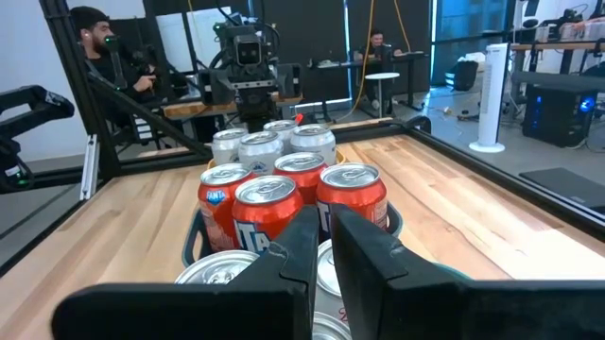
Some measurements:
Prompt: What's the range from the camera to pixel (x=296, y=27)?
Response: 3905 millimetres

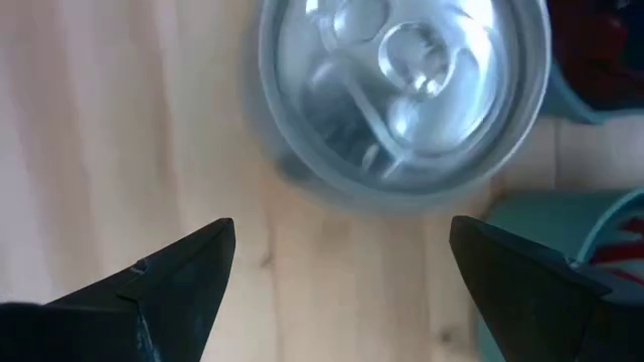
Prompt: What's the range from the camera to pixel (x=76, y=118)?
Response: 166 millimetres

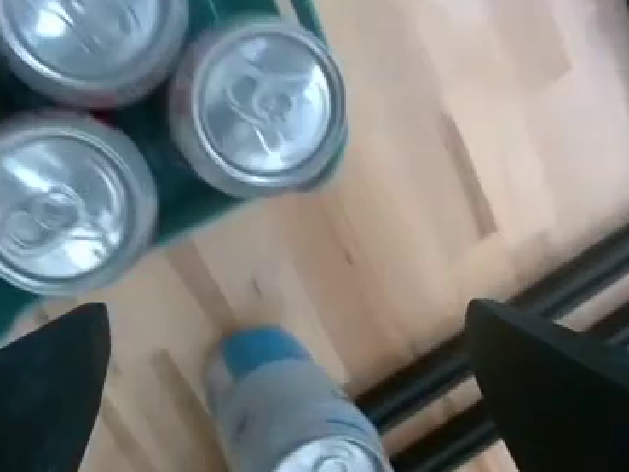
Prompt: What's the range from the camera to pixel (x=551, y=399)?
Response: 87 millimetres

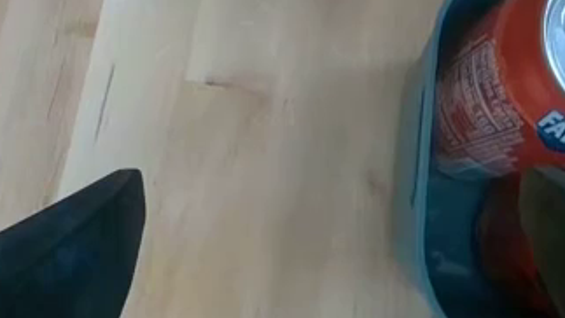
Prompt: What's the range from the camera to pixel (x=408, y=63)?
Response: 280 millimetres

